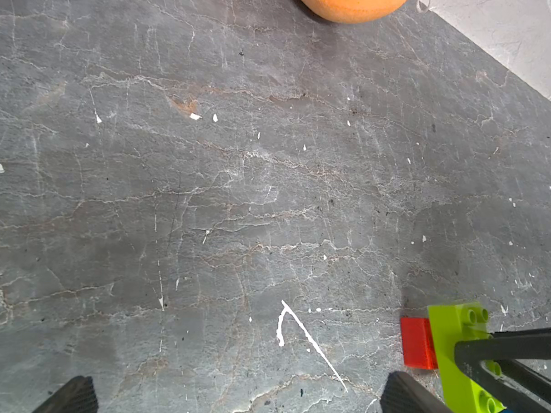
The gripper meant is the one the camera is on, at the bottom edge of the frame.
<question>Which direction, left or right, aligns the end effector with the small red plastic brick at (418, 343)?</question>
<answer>right</answer>
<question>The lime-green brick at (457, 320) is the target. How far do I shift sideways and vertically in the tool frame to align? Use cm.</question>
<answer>right by 13.8 centimeters; down by 5.1 centimeters</answer>
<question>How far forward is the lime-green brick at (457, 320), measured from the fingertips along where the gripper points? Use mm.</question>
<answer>84 millimeters</answer>
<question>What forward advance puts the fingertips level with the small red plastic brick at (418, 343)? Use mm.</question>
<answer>93 millimeters</answer>
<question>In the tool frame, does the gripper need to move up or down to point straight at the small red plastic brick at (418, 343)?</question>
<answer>down</answer>
